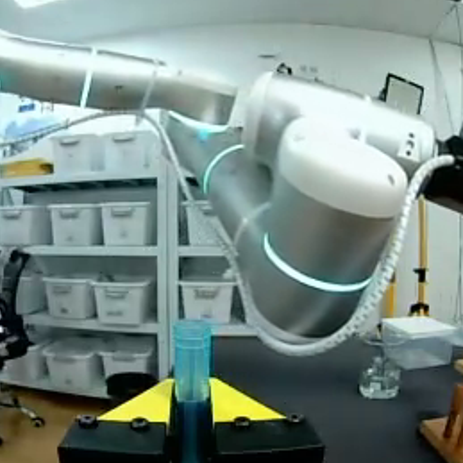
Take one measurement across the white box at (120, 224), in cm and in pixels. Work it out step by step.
True size: about 29.0 cm
Endpoints: (102, 224), (154, 224)
Size in pixels = 154 - 102 = 52 px
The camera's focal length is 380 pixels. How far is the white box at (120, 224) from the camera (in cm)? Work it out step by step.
Depth = focal length * true size / size in pixels = 380 * 29.0 / 52 = 211.9 cm
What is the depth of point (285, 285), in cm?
29.4
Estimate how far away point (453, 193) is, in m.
0.308
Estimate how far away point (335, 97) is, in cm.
31.8
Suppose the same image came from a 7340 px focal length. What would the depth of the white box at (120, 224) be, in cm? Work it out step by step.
Depth = focal length * true size / size in pixels = 7340 * 29.0 / 52 = 4093.5 cm
